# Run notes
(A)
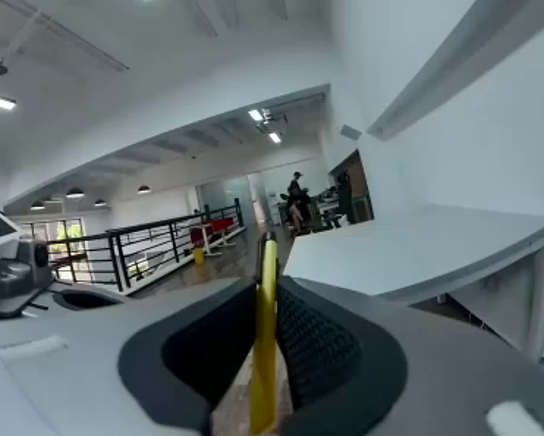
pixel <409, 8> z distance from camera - 0.62 m
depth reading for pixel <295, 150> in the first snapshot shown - 5.23 m
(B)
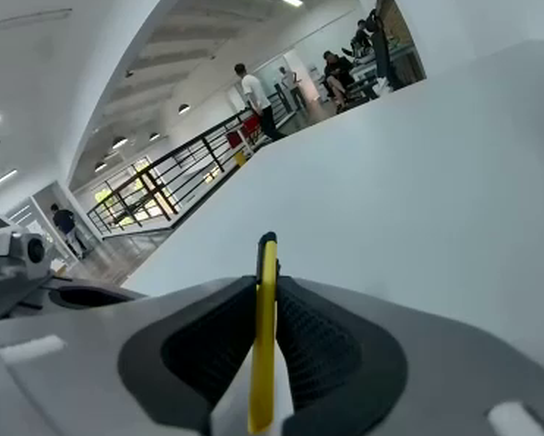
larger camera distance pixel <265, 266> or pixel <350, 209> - pixel <350, 209>
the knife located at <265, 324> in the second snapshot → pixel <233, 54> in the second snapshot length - 5.89 m
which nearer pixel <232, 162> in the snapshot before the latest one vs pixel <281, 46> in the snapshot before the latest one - pixel <281, 46> in the snapshot before the latest one
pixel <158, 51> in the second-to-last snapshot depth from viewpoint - 2.30 m
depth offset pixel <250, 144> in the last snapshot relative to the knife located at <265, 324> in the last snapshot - 4.32 m
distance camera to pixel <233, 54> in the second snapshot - 4.41 m
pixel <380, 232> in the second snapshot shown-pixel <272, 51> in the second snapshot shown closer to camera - pixel <380, 232> in the second snapshot shown
